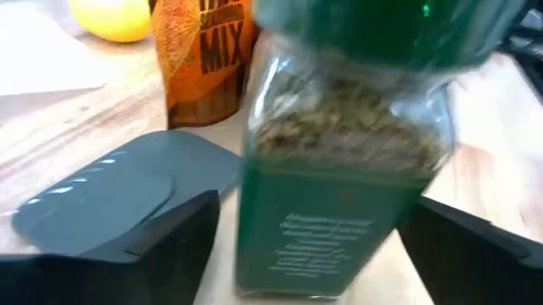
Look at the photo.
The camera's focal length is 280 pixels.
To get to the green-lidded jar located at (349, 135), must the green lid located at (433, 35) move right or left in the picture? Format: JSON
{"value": "left"}
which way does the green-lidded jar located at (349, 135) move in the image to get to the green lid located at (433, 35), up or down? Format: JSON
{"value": "up"}
